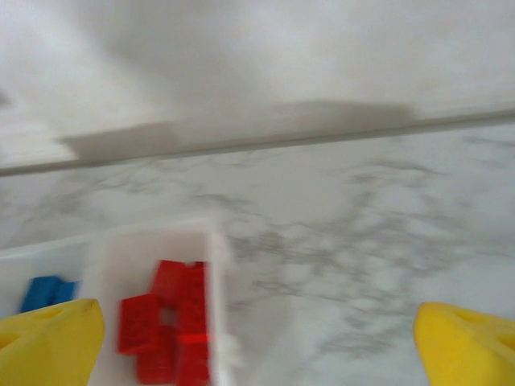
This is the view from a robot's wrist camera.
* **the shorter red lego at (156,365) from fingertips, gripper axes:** 94 millimetres left / 188 millimetres down / 125 millimetres forward.
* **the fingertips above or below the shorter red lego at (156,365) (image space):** Above.
